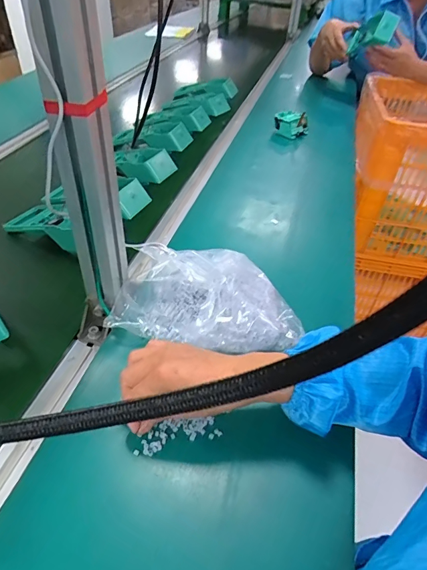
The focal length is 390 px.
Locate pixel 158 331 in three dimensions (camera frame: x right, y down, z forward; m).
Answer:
(-0.068, 0.058, 0.480)

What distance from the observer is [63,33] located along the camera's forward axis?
0.305 meters

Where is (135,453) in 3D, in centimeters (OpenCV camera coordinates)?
(-7.5, 16.3, 36.9)

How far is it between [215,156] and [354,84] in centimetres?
89.4

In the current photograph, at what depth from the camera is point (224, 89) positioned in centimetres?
115.8

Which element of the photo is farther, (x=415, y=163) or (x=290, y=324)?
(x=415, y=163)

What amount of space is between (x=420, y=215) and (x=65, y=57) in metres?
1.089

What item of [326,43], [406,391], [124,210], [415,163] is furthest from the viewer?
[326,43]

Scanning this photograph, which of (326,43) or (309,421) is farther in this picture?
(326,43)

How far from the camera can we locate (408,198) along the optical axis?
3.656 feet

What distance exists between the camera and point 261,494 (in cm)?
35.7

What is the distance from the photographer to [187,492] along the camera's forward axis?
34.9cm

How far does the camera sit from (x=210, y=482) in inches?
14.13

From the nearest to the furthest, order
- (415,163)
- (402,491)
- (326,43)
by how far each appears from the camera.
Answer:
(402,491), (415,163), (326,43)

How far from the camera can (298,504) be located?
0.353 metres

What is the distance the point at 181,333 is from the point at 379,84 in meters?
1.173

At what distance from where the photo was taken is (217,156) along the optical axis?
860 mm

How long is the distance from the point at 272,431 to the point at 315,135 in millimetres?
876

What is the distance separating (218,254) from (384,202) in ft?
2.607

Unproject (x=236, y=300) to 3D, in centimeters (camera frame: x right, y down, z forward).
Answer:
(2.9, 2.0, 48.8)

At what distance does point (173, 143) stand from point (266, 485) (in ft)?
2.398

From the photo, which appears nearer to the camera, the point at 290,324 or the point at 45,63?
the point at 45,63

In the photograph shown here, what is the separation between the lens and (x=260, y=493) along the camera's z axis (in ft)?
1.172
